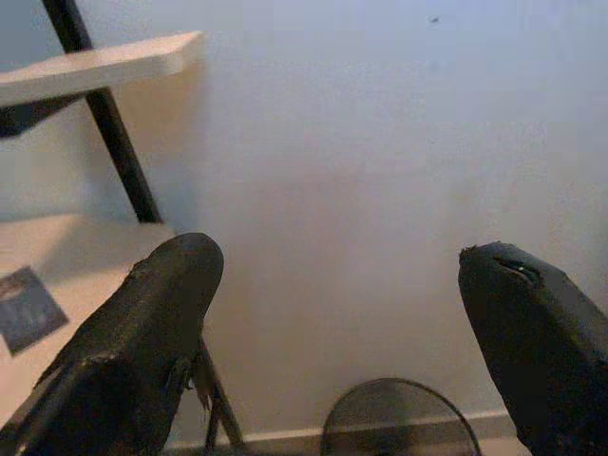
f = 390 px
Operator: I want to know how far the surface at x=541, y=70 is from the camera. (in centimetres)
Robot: From the lens, the surface at x=541, y=70 is about 45.8 centimetres away.
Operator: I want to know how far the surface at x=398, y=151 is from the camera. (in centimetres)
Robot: From the lens, the surface at x=398, y=151 is about 50.8 centimetres away.
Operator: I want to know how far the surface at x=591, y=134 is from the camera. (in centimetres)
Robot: From the lens, the surface at x=591, y=134 is about 50.5 centimetres away.
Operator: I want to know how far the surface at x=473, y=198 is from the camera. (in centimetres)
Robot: From the lens, the surface at x=473, y=198 is about 54.8 centimetres away.
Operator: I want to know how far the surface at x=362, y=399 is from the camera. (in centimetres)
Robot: From the lens, the surface at x=362, y=399 is about 78.0 centimetres away.
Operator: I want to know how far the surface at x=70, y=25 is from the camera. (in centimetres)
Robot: From the lens, the surface at x=70, y=25 is about 40.8 centimetres away.
